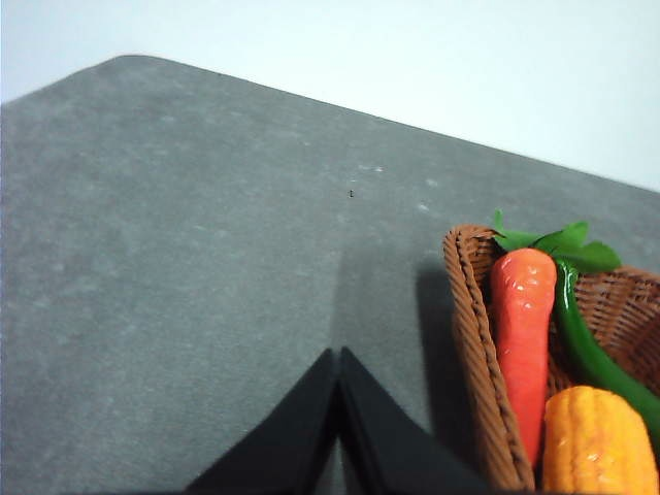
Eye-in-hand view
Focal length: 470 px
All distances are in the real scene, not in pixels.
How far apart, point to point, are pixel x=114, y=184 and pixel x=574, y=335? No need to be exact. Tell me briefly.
Estimated: 37 centimetres.
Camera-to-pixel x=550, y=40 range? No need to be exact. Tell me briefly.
Close to 66 centimetres.
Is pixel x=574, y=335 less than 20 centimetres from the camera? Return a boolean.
false
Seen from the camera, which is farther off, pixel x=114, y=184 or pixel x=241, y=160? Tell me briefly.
It would be pixel x=241, y=160.
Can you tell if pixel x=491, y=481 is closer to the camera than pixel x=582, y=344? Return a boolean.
true
